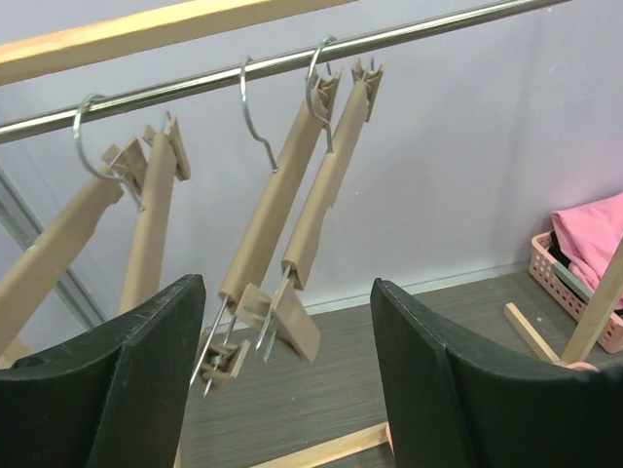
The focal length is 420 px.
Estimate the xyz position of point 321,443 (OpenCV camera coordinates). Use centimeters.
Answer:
(1.4, 29.1, 58.4)

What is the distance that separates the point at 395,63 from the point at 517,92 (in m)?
0.192

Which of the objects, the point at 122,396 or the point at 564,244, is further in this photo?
the point at 564,244

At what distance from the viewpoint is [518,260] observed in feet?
2.752

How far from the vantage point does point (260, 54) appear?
0.514 m

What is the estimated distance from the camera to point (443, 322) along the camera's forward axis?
10.0cm

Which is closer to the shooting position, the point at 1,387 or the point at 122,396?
the point at 1,387

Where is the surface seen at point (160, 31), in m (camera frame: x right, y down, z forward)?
(-0.074, -0.099, 0.201)

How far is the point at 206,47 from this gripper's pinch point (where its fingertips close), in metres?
0.442

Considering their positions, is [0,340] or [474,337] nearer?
[474,337]

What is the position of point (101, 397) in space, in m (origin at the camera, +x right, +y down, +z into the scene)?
(-0.035, 0.027, 0.068)

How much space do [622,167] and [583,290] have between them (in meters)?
0.233

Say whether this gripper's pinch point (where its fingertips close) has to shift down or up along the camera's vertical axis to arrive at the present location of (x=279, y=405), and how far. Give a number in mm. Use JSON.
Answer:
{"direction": "down", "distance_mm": 254}

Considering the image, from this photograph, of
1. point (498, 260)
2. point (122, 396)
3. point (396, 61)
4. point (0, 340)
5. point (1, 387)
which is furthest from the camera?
point (498, 260)

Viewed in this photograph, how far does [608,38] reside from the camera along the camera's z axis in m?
0.580

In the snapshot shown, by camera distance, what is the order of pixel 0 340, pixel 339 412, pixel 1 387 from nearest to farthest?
pixel 1 387 → pixel 0 340 → pixel 339 412

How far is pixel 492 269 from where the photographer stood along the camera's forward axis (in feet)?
2.718

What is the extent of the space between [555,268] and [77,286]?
800 mm

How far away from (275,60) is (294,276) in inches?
4.79

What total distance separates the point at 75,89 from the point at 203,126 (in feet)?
0.533

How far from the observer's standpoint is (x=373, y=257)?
76.8cm

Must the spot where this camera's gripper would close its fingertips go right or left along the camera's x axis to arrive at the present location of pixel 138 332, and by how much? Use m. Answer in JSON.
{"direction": "left", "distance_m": 0.028}

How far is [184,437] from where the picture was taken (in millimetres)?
642

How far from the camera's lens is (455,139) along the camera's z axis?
638 millimetres

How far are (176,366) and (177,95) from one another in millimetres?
168

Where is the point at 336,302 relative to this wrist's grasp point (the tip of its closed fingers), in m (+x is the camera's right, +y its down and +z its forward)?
(0.056, 0.113, 0.659)

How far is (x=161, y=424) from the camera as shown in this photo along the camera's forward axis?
3.92 inches
